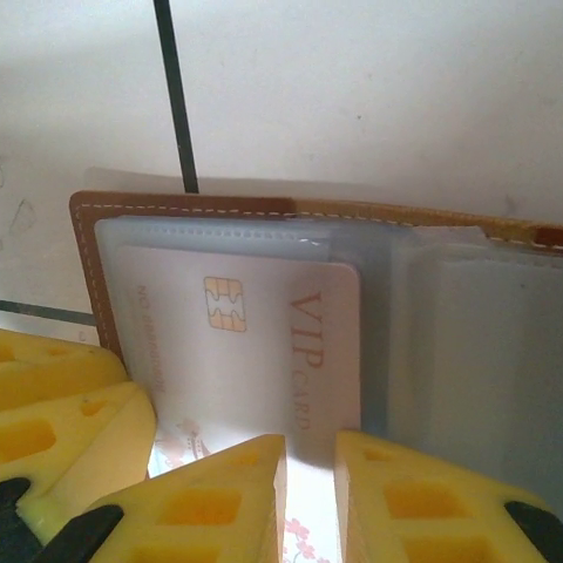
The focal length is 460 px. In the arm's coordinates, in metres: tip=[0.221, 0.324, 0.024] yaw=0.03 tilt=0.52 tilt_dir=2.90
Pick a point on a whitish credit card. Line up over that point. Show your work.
Whitish credit card: at (265, 339)
Where the gripper would land: (314, 453)
Error right in the picture ≈ -0.009 m
Error up in the picture ≈ 0.024 m
Picture right, in the arm's axes = (cos(yaw), sin(yaw)) = (cos(0.03), sin(0.03)) = (1.000, 0.030)
Picture up, in the arm's axes = (-sin(yaw), cos(yaw)) = (-0.030, 1.000)
Move = error right × picture right + error up × picture up = -0.009 × (1.000, 0.030) + 0.024 × (-0.030, 1.000) = (-0.010, 0.024) m
Target = tip + move = (0.221, 0.324) + (-0.010, 0.024) = (0.211, 0.348) m
Length of the move = √((-0.010)² + 0.024²) = 0.026 m
Already lined up (within 0.02 m)? 0.026 ≥ 0.02, so no
